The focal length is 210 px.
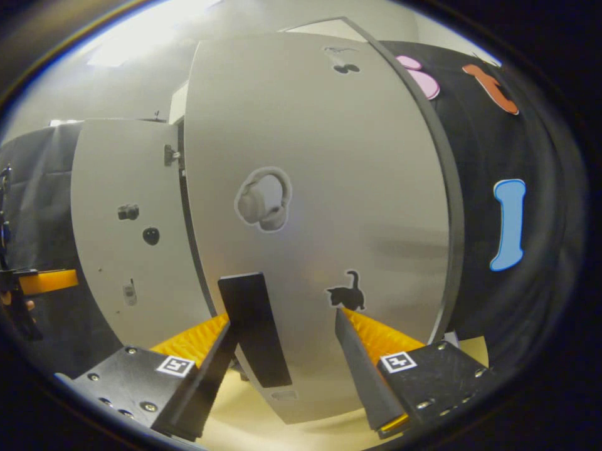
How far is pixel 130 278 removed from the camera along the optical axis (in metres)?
0.278

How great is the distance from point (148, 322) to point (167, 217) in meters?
0.278

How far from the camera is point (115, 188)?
0.262 m

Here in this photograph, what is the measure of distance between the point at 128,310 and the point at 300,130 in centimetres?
45.3

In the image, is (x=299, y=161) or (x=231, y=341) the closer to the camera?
(x=231, y=341)

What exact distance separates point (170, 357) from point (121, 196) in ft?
1.279

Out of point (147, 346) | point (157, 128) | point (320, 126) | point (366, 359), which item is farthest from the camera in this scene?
point (157, 128)

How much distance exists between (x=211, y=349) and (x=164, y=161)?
478 millimetres

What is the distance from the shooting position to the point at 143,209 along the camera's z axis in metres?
0.326

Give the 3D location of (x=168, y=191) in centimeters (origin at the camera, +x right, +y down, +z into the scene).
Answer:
(-30.7, -9.2, 39.2)

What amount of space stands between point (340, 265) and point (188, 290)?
429mm

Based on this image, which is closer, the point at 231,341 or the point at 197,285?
the point at 231,341

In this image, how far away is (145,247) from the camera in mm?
325

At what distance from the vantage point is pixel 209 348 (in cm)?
8.1

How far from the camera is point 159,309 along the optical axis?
324 millimetres

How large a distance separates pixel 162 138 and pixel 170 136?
0.094ft

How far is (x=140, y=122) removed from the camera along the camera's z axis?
29.4cm

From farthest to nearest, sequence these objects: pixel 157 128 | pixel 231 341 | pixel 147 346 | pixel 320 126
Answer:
pixel 157 128 → pixel 147 346 → pixel 320 126 → pixel 231 341

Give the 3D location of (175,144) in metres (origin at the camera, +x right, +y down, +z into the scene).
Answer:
(-0.317, -0.241, 0.403)

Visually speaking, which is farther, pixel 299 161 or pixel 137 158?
pixel 137 158

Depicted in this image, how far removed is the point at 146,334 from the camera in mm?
272

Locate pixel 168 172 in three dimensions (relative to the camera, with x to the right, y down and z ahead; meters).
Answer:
(-0.313, -0.148, 0.392)

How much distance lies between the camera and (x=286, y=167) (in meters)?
0.138
